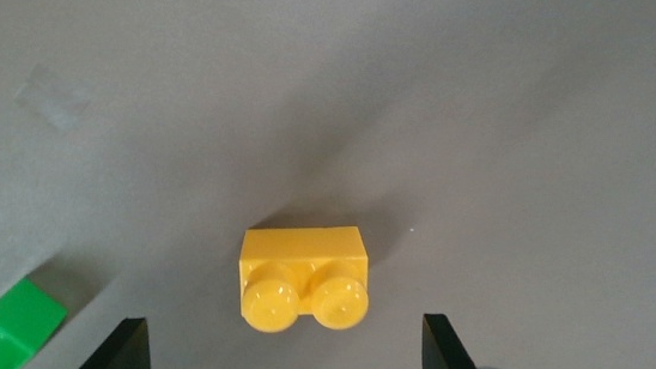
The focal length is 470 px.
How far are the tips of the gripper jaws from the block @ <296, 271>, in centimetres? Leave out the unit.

6.1

